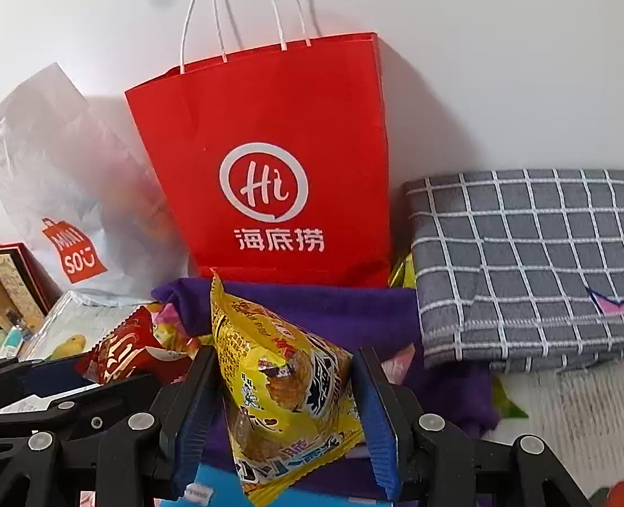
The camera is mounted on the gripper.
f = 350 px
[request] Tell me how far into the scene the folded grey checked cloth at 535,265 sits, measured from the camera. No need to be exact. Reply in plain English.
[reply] That's 31 centimeters.
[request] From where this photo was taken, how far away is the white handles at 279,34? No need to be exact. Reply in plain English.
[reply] Its depth is about 31 centimeters.
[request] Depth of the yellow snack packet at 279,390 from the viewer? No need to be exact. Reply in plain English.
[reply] About 9 centimeters.
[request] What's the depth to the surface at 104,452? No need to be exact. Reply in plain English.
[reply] 6 centimeters or so.
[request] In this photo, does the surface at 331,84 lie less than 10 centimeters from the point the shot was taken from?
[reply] no
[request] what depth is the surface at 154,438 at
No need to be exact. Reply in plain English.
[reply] About 7 centimeters from the camera.
